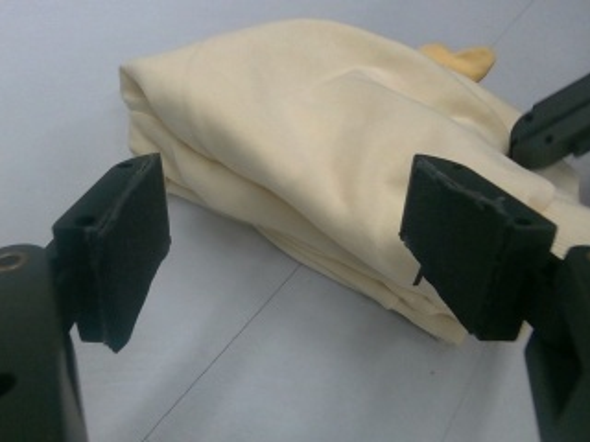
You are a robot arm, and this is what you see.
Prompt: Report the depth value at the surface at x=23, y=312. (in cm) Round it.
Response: 6 centimetres.

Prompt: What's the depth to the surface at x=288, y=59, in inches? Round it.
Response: 7 inches.

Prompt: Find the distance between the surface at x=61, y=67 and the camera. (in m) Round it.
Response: 0.22 metres.

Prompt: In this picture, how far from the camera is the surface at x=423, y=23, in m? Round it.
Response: 0.33 metres.

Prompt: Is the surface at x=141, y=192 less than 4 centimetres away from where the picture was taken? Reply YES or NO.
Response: NO.

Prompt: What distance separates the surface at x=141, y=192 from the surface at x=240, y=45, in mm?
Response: 110 millimetres.

